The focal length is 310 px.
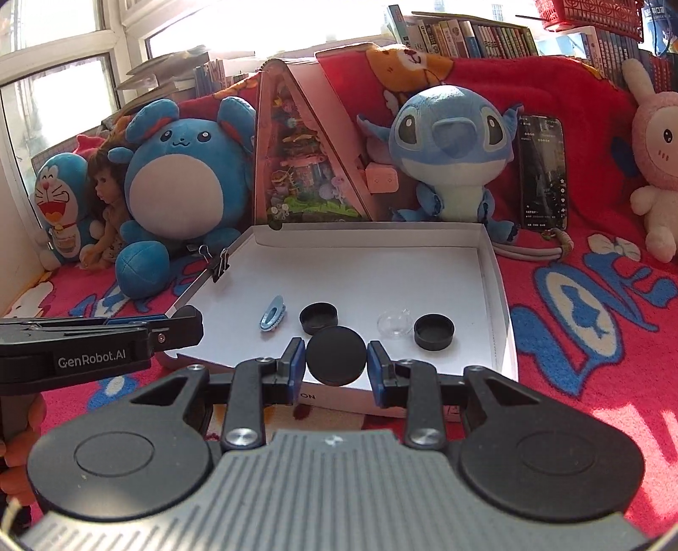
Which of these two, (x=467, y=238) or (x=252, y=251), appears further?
(x=252, y=251)

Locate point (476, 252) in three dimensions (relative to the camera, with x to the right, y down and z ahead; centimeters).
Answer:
(16.2, -1.9, 33.7)

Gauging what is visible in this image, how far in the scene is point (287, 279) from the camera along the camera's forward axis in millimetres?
352

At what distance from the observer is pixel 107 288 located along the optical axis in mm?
401

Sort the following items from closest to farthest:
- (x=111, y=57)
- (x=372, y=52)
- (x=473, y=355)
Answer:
(x=473, y=355) → (x=372, y=52) → (x=111, y=57)

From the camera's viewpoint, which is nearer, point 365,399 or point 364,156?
point 365,399

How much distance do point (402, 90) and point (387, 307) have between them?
296 millimetres

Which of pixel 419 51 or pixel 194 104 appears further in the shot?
pixel 194 104

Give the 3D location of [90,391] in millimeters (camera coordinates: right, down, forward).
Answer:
(-256, 127, 239)

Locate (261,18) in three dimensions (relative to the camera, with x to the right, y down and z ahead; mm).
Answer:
(-170, -583, 547)

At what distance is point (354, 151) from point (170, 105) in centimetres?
27.2

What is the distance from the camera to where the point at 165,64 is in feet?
1.410

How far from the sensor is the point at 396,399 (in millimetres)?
96

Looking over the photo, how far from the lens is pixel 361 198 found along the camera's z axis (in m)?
0.366

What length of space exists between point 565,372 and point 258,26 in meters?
0.830

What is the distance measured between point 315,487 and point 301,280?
1.010 feet

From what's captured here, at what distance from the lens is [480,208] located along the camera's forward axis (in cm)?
33.8

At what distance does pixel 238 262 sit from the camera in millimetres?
390

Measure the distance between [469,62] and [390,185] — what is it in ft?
0.760

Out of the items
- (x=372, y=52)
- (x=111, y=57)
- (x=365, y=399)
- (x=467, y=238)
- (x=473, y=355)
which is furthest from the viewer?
(x=111, y=57)

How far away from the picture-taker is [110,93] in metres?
0.627

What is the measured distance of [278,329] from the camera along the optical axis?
288 millimetres

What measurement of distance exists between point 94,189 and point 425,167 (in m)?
0.565
